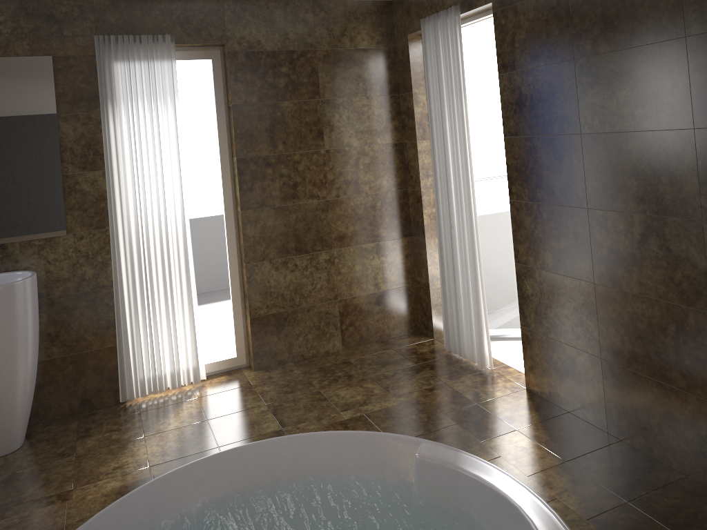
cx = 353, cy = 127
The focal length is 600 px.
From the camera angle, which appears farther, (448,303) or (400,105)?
(400,105)

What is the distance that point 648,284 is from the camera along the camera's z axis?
8.39 ft

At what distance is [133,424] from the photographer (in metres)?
3.35

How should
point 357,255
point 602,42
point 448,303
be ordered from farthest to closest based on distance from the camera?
1. point 357,255
2. point 448,303
3. point 602,42

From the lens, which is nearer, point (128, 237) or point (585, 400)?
point (585, 400)

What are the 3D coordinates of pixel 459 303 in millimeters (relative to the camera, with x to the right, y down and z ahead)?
(683, 1131, 3845)

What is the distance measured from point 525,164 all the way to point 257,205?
1798 mm

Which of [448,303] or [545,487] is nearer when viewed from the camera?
[545,487]

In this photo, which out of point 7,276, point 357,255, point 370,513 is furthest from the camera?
point 357,255

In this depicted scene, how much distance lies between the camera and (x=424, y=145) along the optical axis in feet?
14.2

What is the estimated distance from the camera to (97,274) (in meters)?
3.62

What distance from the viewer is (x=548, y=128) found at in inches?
120

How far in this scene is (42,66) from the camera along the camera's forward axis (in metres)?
3.55

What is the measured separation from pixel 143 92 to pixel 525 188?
2.38 meters

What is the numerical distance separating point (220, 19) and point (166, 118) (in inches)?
29.6

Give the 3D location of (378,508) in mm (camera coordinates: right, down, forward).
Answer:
(94, 1463, 2290)

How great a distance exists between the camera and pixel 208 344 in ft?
15.4

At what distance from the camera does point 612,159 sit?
2684 mm

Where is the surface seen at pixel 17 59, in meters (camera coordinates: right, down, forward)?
(-1.97, -0.40, 3.50)

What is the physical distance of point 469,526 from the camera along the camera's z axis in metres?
2.14

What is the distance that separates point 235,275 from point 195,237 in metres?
2.48

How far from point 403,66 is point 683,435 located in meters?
2.78

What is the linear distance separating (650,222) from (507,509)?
4.12ft
